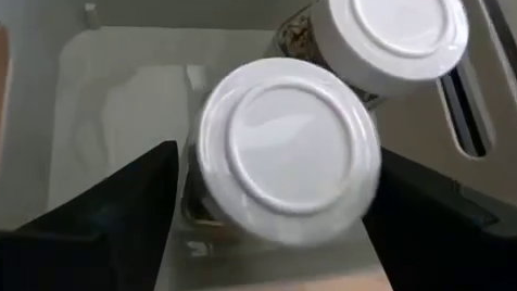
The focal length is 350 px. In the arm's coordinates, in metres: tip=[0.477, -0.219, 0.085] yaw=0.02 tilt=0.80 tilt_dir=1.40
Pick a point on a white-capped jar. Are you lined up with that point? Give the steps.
White-capped jar: at (286, 143)
Going straight down, the gripper lands at: (261, 155)
Error right in the picture: about -0.003 m
Error up in the picture: about -0.005 m, ignoring height (the point only appears above the landing spot because of the viewpoint)
Picture right, in the arm's axes = (cos(yaw), sin(yaw)) = (cos(0.02), sin(0.02)) = (1.000, 0.020)
Picture up, in the arm's axes = (-sin(yaw), cos(yaw)) = (-0.020, 1.000)
Move = error right * picture right + error up * picture up = -0.003 * (1.000, 0.020) + (-0.005) * (-0.020, 1.000) = (-0.003, -0.005) m
Target = tip + move = (0.477, -0.219) + (-0.003, -0.005) = (0.474, -0.224) m
Distance to move = sqrt((-0.003)^2 + (-0.005)^2) = 0.006 m
Lined up (within 0.02 m)? 0.006 < 0.02, so yes
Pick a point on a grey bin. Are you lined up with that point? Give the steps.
Grey bin: at (24, 45)
Going straight down, the gripper lands at: (261, 155)
Error right in the picture: about -0.090 m
Error up in the picture: about 0.050 m
Picture right, in the arm's axes = (cos(yaw), sin(yaw)) = (cos(0.02), sin(0.02)) = (1.000, 0.020)
Picture up, in the arm's axes = (-sin(yaw), cos(yaw)) = (-0.020, 1.000)
Move = error right * picture right + error up * picture up = -0.090 * (1.000, 0.020) + 0.050 * (-0.020, 1.000) = (-0.091, 0.048) m
Target = tip + move = (0.477, -0.219) + (-0.091, 0.048) = (0.386, -0.171) m
Distance to move = sqrt((-0.091)^2 + 0.048^2) = 0.103 m
Lined up (within 0.02 m)? 0.103 >= 0.02, so no
